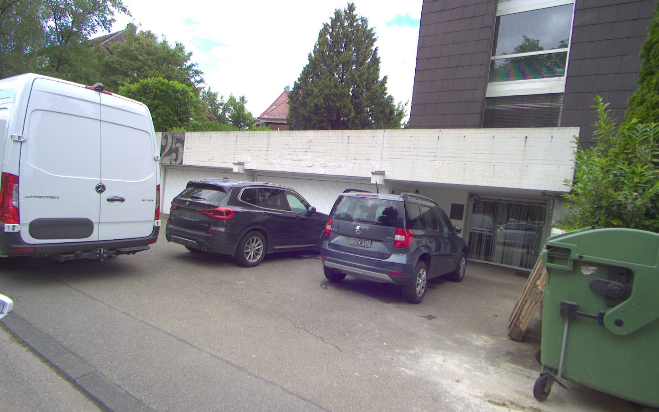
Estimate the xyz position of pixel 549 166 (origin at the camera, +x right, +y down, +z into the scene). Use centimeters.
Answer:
(474, -102, 734)

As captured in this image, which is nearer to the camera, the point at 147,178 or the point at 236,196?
the point at 147,178

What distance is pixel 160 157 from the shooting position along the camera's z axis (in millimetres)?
5446

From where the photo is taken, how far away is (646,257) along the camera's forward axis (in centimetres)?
237

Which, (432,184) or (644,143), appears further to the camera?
(432,184)

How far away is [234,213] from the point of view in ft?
20.7

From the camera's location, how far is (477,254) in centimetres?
1080

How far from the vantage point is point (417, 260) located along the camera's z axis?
16.7ft

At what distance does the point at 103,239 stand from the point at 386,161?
6.77m

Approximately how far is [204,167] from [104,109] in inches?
342

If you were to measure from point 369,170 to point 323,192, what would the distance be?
6.68 feet

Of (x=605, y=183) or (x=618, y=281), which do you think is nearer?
(x=618, y=281)

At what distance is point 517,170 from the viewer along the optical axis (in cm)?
767

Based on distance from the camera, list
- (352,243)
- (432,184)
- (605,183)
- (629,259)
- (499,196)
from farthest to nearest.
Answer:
(499,196)
(432,184)
(352,243)
(605,183)
(629,259)

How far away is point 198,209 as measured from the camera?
627cm

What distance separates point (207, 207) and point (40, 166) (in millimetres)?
2455

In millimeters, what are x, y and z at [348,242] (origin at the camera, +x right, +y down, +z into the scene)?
(291, 426, 5534)

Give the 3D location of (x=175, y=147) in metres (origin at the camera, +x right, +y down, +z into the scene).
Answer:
(-6.48, -2.73, 14.13)

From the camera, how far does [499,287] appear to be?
7.29m

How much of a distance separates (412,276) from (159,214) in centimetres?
415

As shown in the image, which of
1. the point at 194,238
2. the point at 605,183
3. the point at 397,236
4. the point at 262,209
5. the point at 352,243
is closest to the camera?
the point at 605,183

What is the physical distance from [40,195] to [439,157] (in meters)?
7.78

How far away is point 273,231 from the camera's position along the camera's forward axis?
710 centimetres
